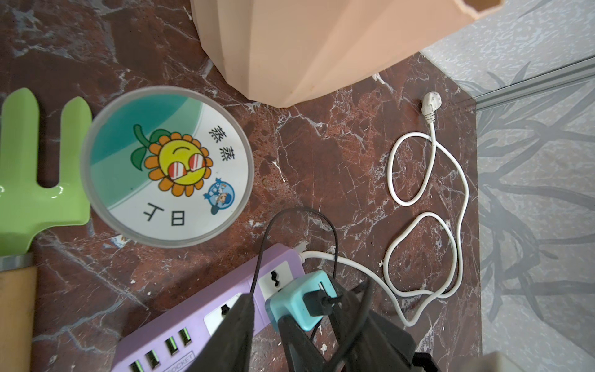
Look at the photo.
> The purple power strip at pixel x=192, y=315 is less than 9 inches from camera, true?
yes
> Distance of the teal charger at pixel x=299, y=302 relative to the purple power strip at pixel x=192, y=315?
~3.4 inches
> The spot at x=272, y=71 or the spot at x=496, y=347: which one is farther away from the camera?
The spot at x=496, y=347 is deeper.
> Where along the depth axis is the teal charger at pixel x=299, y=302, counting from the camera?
Maybe 5.7 inches.
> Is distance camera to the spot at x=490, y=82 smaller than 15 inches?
no
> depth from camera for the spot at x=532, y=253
20.3 inches.
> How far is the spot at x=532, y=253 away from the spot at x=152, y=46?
~32.9 inches
